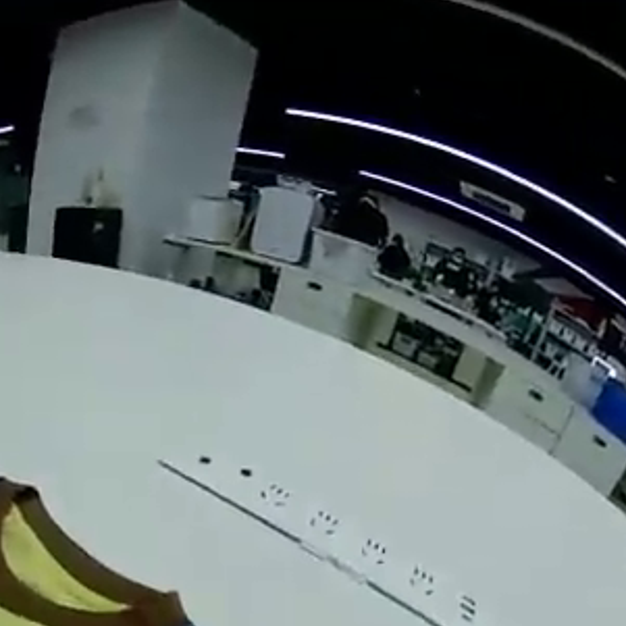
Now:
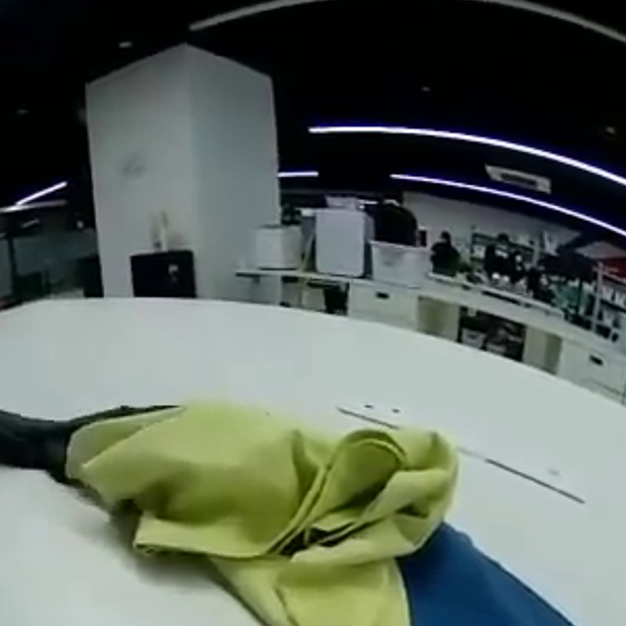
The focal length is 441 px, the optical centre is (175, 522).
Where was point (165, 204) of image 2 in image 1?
[106, 160]
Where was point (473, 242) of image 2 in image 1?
[427, 251]
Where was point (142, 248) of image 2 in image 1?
[71, 201]
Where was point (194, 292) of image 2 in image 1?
[116, 254]
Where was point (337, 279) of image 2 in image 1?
[270, 262]
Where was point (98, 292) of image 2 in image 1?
[20, 241]
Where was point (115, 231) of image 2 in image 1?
[49, 182]
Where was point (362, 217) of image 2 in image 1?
[312, 202]
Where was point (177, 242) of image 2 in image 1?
[110, 200]
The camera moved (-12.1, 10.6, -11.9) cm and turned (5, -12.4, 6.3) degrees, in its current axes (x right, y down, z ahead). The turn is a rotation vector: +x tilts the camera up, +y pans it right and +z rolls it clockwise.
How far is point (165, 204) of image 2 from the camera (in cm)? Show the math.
Same point in image 1: (106, 160)
Lens distortion: too large to triangulate
Depth ≈ 230.6 cm
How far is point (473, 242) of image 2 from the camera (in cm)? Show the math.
Same point in image 1: (427, 251)
Lens distortion: too large to triangulate
Depth ≈ 355.3 cm
